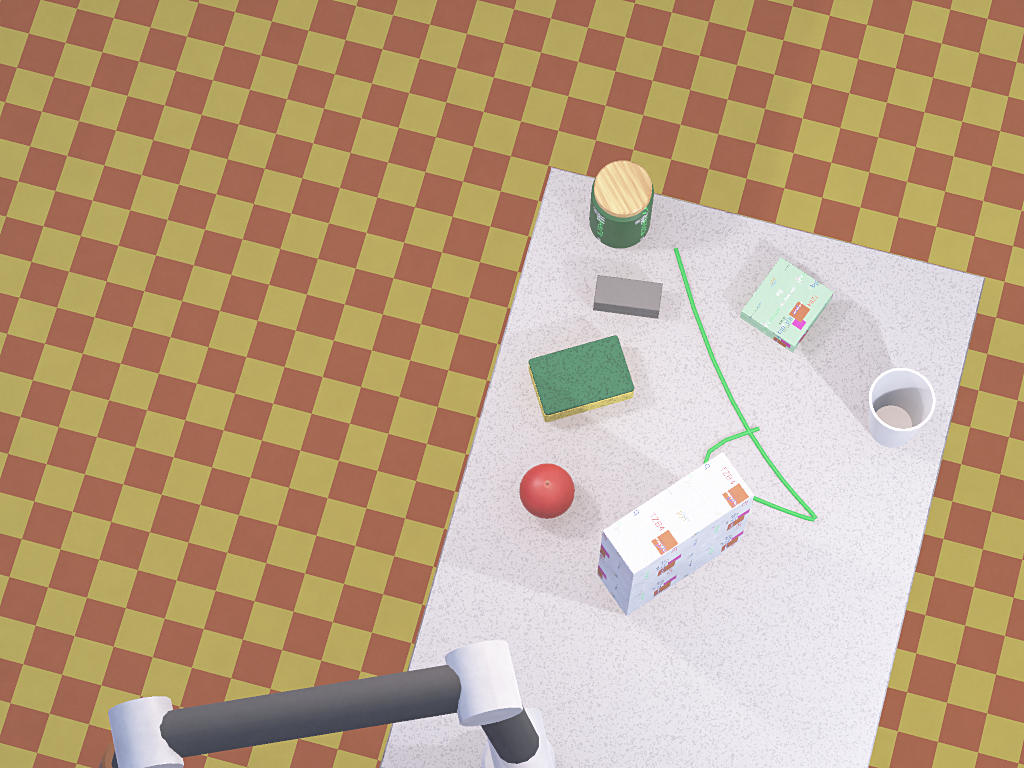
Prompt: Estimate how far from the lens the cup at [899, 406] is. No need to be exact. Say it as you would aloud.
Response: three hundred eighty centimetres

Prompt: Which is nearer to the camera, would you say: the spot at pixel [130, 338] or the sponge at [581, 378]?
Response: the sponge at [581, 378]

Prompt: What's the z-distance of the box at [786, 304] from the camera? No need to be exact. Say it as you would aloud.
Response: three hundred eighty-two centimetres

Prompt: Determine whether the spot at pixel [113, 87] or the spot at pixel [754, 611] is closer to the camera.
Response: the spot at pixel [754, 611]

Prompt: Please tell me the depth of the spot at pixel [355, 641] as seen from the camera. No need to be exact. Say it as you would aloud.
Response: four hundred forty centimetres

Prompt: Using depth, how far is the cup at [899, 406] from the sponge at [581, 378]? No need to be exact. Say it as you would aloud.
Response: thirty-nine centimetres

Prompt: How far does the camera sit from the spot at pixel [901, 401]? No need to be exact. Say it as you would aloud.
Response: three hundred seventy-nine centimetres

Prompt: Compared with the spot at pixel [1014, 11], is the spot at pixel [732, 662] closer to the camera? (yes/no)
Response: yes

